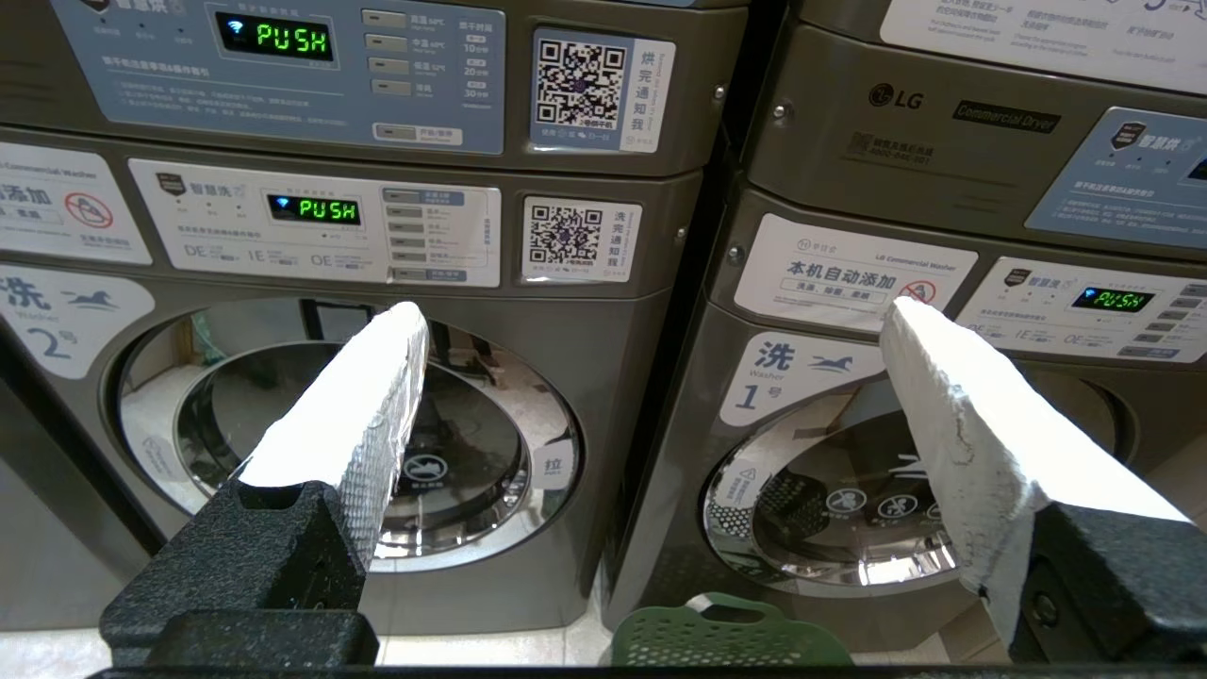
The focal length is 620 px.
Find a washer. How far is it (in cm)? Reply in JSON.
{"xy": [789, 517], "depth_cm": 87.9}
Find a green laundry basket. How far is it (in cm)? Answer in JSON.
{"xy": [668, 637], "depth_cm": 101.1}
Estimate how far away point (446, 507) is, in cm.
87.0
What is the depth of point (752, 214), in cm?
54.4
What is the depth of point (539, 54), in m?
0.44
